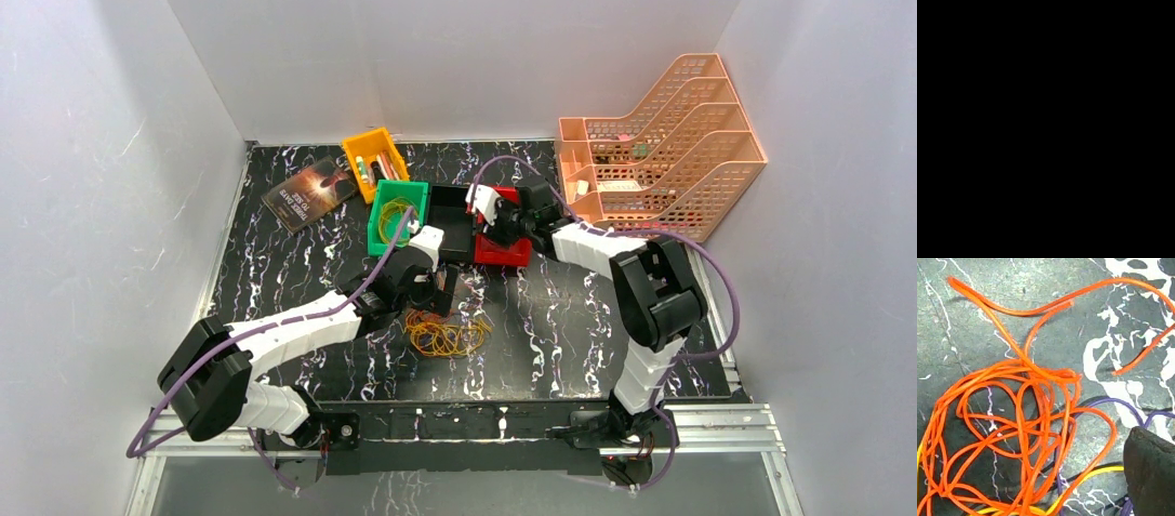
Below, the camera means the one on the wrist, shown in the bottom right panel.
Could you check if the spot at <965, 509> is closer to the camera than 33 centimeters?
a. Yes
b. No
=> a
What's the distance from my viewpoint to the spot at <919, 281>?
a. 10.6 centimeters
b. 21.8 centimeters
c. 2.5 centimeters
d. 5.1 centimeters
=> b
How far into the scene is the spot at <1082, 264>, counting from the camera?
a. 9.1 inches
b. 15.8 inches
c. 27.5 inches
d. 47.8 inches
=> a
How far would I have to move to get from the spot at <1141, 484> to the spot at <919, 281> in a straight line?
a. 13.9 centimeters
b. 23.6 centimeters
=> a
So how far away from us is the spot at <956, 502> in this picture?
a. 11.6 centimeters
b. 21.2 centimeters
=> b
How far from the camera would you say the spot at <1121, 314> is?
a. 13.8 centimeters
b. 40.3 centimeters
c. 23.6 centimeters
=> c
